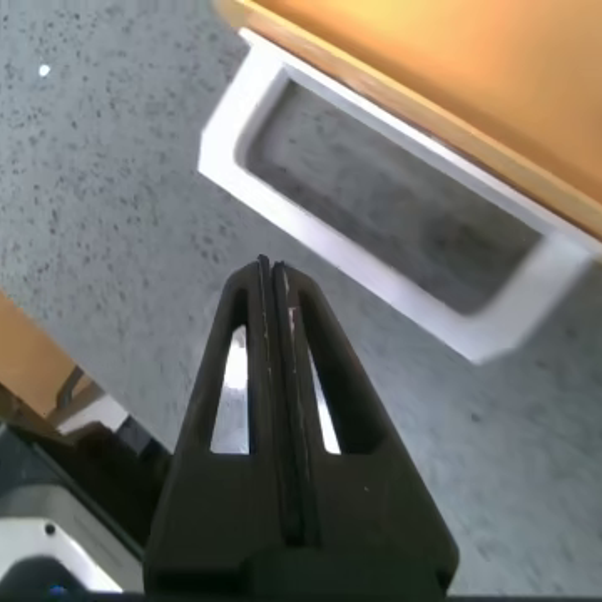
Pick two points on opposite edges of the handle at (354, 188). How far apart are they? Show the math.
True span ≈ 14.7 cm
Opposite edges: (218, 104), (549, 310)
Span in pixels = √((549 − 218)² + (310 − 104)²) = 390 px
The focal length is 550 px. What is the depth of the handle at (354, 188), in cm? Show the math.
Depth = focal length × true span ÷ span in pixels = 550 × 14.7 ÷ 390 = 20.7 cm
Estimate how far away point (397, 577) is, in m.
0.06
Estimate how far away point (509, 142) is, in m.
0.22
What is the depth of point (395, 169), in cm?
23.4
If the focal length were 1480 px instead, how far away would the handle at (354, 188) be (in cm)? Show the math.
Depth = focal length × true span ÷ span in pixels = 1480 × 14.7 ÷ 390 = 55.8 cm
